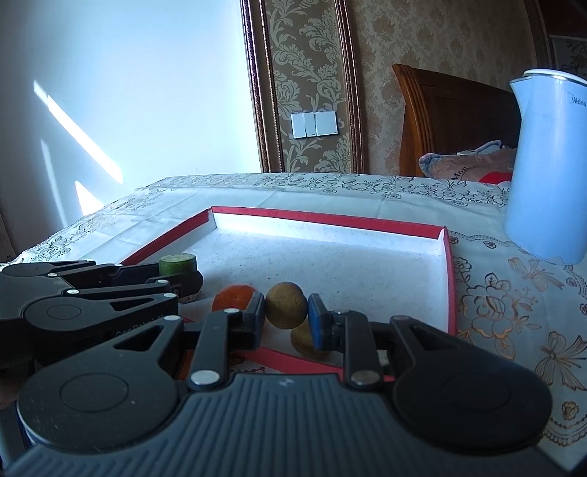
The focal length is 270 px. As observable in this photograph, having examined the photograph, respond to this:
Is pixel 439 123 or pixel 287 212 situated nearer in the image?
pixel 287 212

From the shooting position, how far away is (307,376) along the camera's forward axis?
5.7 centimetres

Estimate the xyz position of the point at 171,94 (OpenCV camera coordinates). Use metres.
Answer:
(-0.403, -0.489, 0.816)

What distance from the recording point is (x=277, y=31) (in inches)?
30.22

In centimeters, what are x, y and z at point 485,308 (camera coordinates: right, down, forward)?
(17.6, 6.7, 18.6)

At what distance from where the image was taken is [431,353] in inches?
2.37

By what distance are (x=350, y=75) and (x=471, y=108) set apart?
742 mm

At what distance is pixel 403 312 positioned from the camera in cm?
20.5

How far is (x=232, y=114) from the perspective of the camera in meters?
0.89

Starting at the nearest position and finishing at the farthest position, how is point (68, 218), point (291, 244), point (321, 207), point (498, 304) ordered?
point (498, 304), point (291, 244), point (321, 207), point (68, 218)

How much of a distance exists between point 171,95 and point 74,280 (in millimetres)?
883

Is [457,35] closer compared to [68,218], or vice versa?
[68,218]

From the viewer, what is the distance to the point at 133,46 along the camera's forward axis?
703mm

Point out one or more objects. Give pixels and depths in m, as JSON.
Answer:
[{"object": "orange fruit", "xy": [233, 296], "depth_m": 0.199}, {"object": "round tan fruit", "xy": [286, 305], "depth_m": 0.131}]

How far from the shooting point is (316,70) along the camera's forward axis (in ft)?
2.84

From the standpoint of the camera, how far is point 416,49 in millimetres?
978

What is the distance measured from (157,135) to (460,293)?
3.242 ft

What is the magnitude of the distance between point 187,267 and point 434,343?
184 millimetres
